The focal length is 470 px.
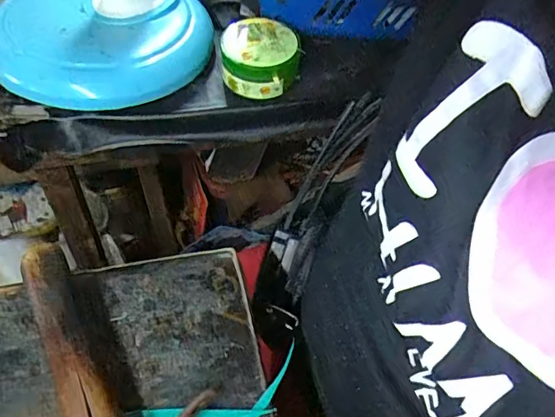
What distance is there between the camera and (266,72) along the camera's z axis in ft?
1.91

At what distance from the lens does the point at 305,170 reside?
1023 mm

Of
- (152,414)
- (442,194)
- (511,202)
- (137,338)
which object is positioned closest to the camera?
(511,202)

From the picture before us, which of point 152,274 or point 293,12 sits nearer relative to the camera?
point 152,274

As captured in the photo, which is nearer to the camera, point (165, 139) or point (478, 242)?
point (478, 242)

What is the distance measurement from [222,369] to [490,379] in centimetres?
16.2

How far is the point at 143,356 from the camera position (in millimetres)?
314

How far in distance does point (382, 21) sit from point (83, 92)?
39.9cm

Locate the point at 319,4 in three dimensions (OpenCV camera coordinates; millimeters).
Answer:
(56, -270, 627)

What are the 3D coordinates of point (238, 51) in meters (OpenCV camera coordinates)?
(-0.050, -0.204, 0.618)

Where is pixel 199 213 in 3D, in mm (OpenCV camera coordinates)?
(-176, 12, 1067)

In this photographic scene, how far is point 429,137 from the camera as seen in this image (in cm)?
23.6

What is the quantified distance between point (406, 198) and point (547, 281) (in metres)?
0.08

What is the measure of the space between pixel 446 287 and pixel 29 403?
0.847ft

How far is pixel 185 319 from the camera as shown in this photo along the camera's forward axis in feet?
1.09

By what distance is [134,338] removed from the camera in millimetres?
321

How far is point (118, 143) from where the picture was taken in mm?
612

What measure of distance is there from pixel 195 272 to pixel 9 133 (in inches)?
15.54

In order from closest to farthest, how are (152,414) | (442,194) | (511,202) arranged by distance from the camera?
(511,202) < (442,194) < (152,414)

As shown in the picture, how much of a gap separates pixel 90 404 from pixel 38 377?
5.4cm

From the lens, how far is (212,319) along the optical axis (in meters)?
0.33

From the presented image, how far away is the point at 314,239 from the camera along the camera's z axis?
1.381 ft

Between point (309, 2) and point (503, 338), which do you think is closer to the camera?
point (503, 338)
